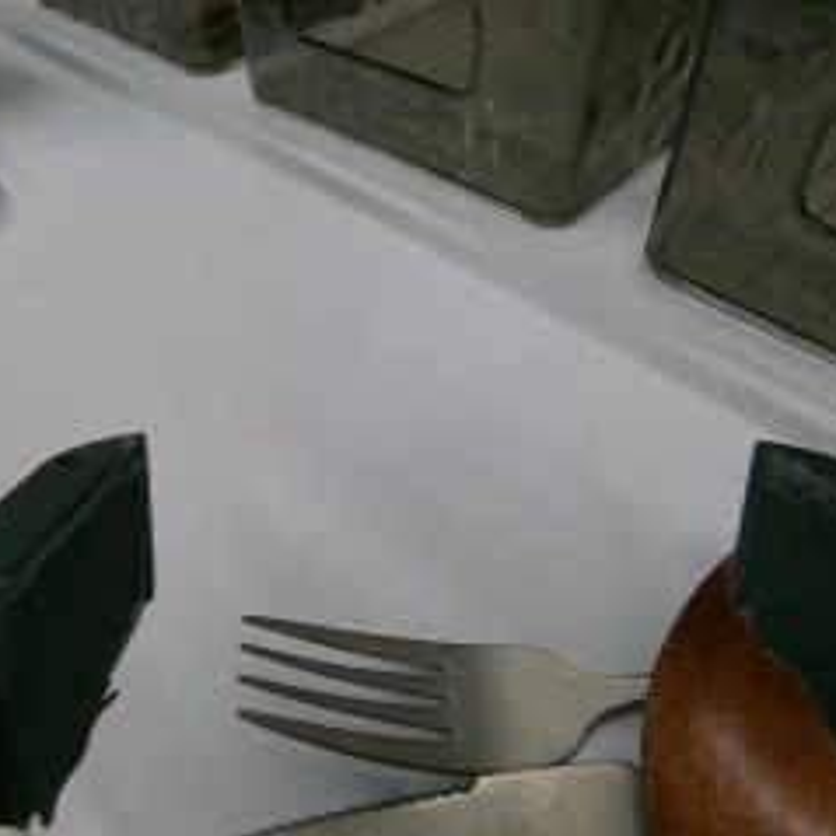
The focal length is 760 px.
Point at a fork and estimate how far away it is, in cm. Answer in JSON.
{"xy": [505, 715], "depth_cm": 13.3}
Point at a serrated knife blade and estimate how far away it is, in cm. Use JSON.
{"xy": [561, 802], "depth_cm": 12.3}
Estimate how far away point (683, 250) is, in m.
0.20
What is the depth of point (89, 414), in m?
0.19
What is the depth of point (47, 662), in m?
0.06
